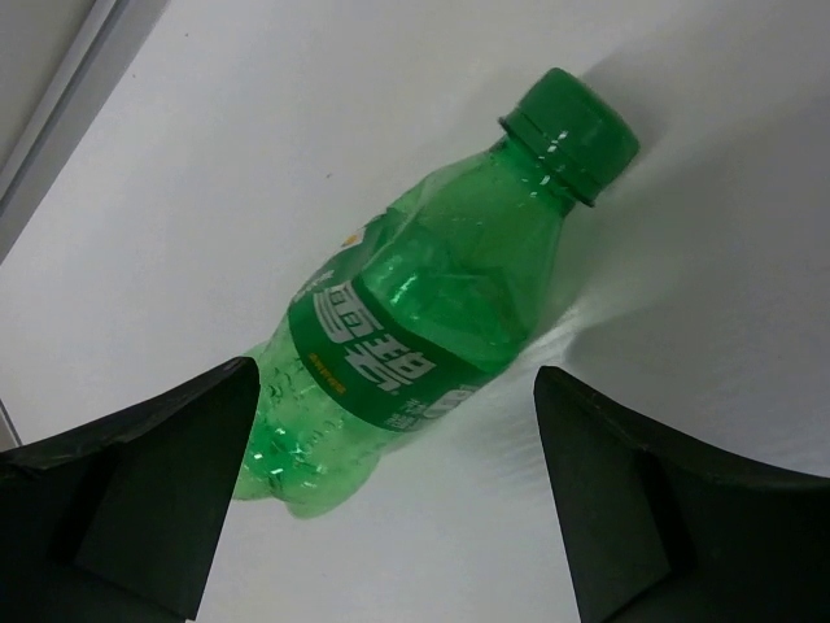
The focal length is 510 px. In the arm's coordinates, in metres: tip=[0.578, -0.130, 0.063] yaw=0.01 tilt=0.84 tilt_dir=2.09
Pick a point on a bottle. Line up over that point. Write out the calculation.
Bottle: at (424, 305)
Where the gripper would land: (394, 373)
Error right in the picture ≈ 0.015 m
Error up in the picture ≈ 0.023 m
Picture right, in the arm's axes = (cos(yaw), sin(yaw)) = (cos(0.01), sin(0.01)) = (1.000, 0.010)
Picture up, in the arm's axes = (-sin(yaw), cos(yaw)) = (-0.010, 1.000)
Move = error right * picture right + error up * picture up = 0.015 * (1.000, 0.010) + 0.023 * (-0.010, 1.000) = (0.015, 0.023) m
Goal = tip + move = (0.578, -0.130) + (0.015, 0.023) = (0.593, -0.107) m
Length of the move = sqrt(0.015^2 + 0.023^2) = 0.027 m
Lined up before moving (within 0.02 m)? 0.027 >= 0.02, so no
